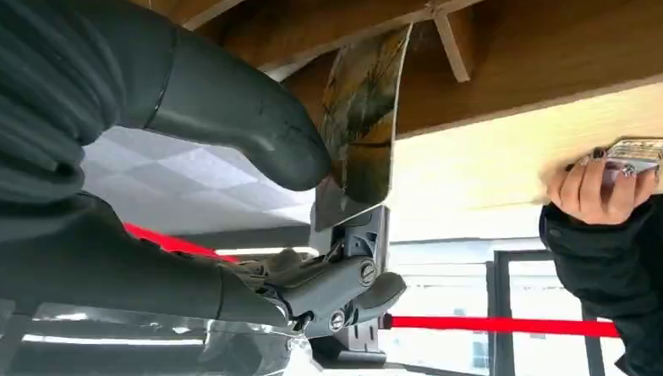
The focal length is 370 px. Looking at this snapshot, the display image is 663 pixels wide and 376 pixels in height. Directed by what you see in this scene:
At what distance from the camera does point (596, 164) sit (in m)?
0.375

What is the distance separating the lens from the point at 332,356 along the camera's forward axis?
42.06 inches

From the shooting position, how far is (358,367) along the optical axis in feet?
3.747

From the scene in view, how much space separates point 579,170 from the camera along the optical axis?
1.294 ft

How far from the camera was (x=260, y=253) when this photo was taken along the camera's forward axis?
12.238 feet

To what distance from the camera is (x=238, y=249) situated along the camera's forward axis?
12.837 feet
